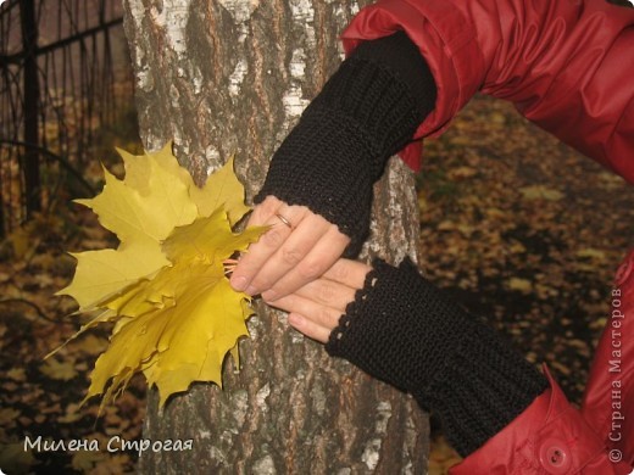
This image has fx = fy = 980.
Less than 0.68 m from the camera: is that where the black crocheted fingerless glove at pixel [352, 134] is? No.
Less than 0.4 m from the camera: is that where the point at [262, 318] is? No.
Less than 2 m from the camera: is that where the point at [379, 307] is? Yes.
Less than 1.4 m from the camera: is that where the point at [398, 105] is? Yes.
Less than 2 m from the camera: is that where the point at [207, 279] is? Yes.
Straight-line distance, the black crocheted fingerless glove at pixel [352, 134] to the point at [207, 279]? 17.9 cm.
